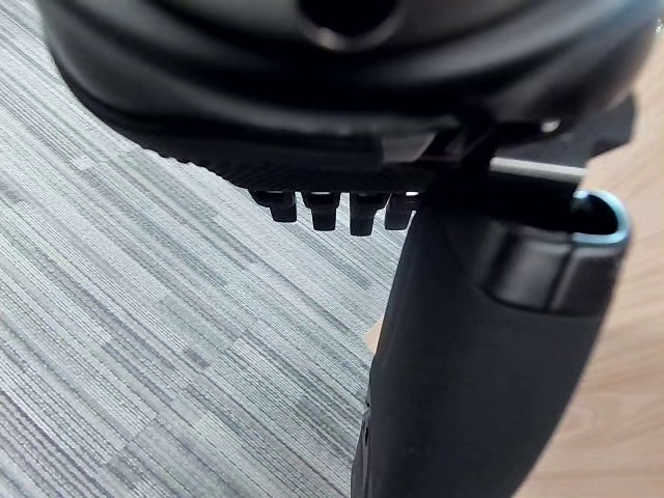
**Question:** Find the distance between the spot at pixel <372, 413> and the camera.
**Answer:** 0.064m.

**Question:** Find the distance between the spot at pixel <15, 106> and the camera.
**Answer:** 0.659m.

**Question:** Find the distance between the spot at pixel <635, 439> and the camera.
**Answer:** 0.268m.

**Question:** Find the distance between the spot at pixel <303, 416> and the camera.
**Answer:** 0.515m.

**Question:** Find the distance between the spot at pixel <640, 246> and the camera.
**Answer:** 0.204m.

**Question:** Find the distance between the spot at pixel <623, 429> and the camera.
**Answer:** 0.272m.

